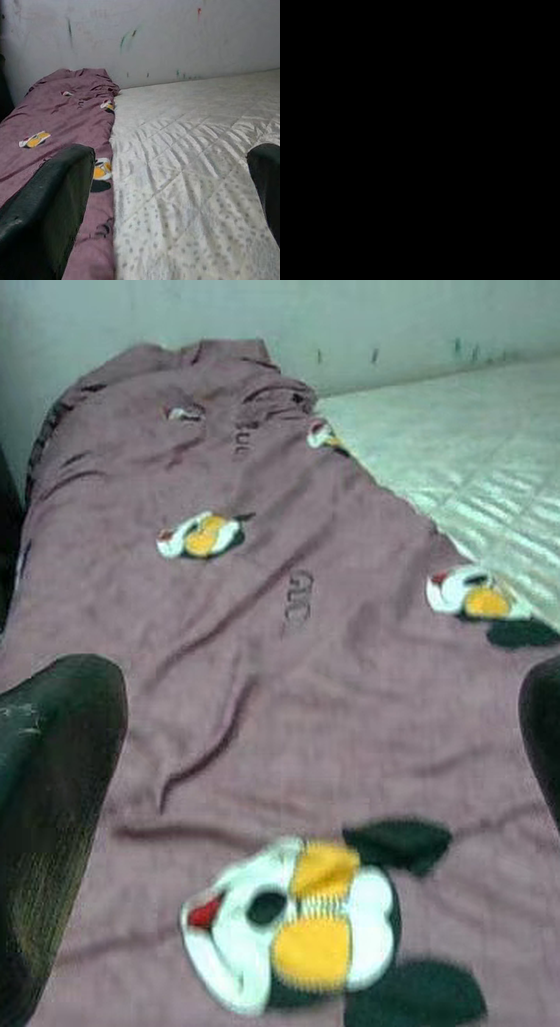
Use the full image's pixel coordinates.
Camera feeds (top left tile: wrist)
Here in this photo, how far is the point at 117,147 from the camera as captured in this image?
681mm

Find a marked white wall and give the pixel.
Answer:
(154, 40)

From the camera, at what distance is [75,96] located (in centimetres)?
110.4

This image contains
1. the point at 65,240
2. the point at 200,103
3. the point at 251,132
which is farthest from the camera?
the point at 200,103

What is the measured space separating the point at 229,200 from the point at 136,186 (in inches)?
7.21

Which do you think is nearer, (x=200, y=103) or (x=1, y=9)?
(x=200, y=103)

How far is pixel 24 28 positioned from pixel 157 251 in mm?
1324

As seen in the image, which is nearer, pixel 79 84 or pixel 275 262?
pixel 275 262

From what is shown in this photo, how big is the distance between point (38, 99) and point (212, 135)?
31.80 inches

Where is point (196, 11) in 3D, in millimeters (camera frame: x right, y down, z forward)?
(318, -716, 1294)

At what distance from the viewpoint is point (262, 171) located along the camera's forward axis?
0.292 feet

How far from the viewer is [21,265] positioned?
5.7cm

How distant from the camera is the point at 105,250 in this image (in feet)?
1.052

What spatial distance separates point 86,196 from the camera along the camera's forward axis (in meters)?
0.096

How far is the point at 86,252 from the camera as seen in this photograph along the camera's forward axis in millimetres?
320

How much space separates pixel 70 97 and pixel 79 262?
0.883 meters

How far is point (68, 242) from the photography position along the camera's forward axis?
0.078 metres

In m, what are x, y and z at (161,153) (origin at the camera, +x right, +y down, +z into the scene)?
(0.057, 0.035, 0.606)
